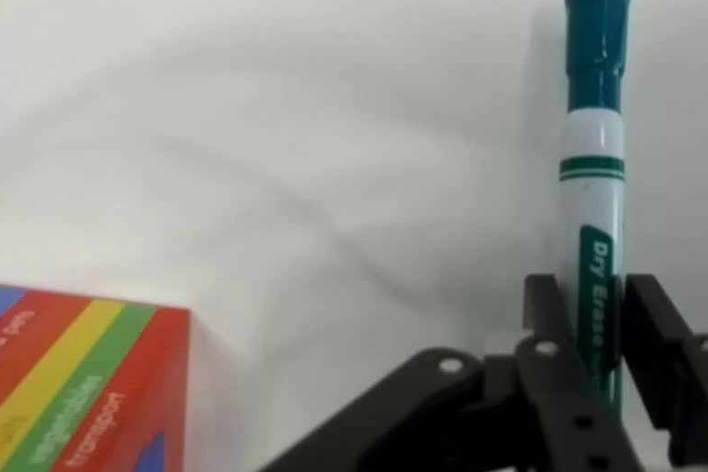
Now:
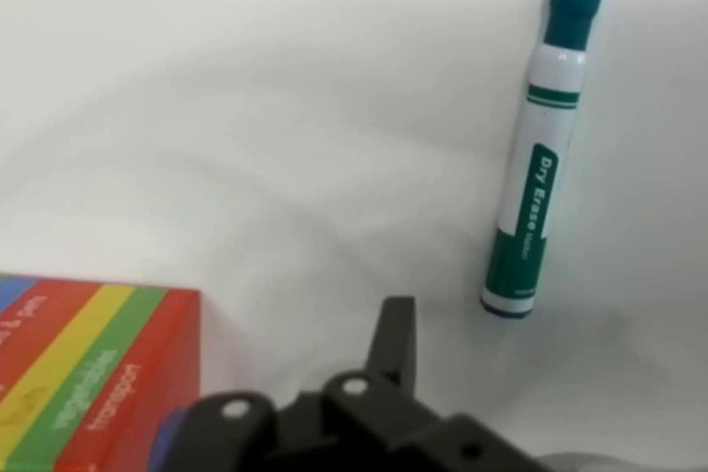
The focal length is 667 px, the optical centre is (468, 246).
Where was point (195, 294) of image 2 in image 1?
[185, 313]
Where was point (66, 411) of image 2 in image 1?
[45, 444]
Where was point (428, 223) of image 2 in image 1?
[424, 259]
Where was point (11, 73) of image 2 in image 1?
[10, 87]
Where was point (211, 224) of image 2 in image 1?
[205, 247]
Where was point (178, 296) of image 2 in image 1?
[167, 316]
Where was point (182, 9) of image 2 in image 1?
[188, 34]
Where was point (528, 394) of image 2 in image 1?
hidden
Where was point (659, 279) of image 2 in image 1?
hidden
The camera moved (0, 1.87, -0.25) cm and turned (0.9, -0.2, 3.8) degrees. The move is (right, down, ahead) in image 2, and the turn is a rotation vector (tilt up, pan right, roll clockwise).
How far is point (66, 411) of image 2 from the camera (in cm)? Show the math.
In image 1: (45, 444)
Lens distortion: small
Corrected for the turn = (45, 444) rotated by (-0.9, 0.2, -3.8) degrees = (61, 483)
Parallax in y = 483 − 411 = 72 px
Pixels from centre = 483 − 246 = 237 px
Depth = (focal length × move down − pixels from centre × move ahead) ÷ parallax = (667 × 1.87 − 237 × (-0.25)) ÷ 72 = (1247.29 − (-59.25)) ÷ 72 = 1306.54 ÷ 72 = 18.1 cm
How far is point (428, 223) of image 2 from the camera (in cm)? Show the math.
In image 1: (424, 259)
Lens distortion: small
Corrected for the turn = (424, 259) rotated by (-0.9, 0.2, -3.8) degrees = (428, 272)
Parallax in y = 272 − 223 = 49 px
Pixels from centre = 272 − 246 = 26 px
Depth = (focal length × move down − pixels from centre × move ahead) ÷ parallax = (667 × 1.87 − 26 × (-0.25)) ÷ 49 = (1247.29 − (-6.5)) ÷ 49 = 1253.79 ÷ 49 = 25.6 cm
